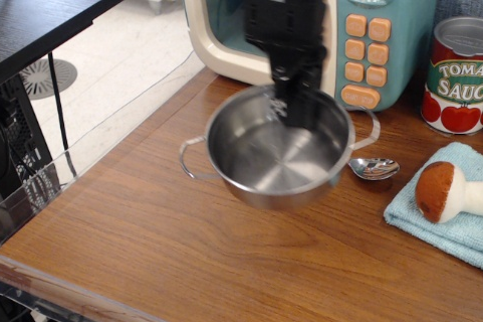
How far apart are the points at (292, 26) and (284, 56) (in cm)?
1.9
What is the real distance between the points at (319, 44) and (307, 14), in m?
0.029
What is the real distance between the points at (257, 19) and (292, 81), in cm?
4.4
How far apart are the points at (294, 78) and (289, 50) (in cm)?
1.9
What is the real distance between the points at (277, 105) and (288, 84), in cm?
2.1
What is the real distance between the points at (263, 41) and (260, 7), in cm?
2.3
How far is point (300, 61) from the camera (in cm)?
38.9
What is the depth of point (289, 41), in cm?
39.8
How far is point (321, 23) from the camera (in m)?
0.411
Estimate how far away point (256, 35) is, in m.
0.401
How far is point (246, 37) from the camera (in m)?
0.405
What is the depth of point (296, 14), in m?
0.383
